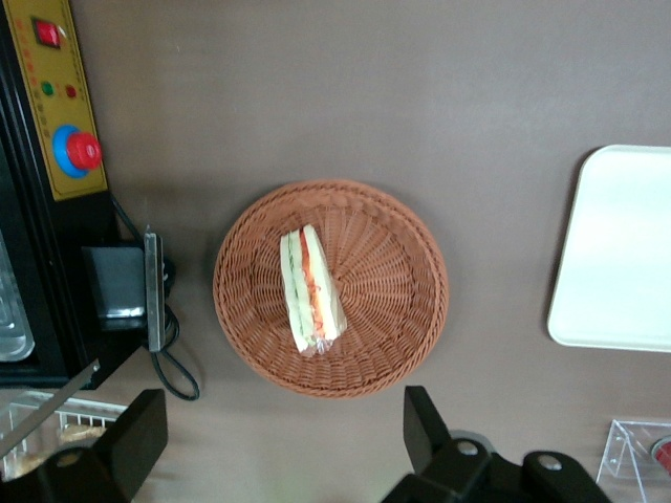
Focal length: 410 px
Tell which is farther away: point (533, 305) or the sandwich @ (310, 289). Point (533, 305) is the more distant one.
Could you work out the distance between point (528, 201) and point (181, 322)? Around 0.504 meters.
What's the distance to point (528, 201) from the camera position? About 0.511 meters from the camera.
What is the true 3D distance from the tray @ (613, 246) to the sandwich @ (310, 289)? Looks like 0.391 meters.
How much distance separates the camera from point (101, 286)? Roughly 0.511 meters.
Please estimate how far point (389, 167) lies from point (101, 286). Around 0.393 meters.
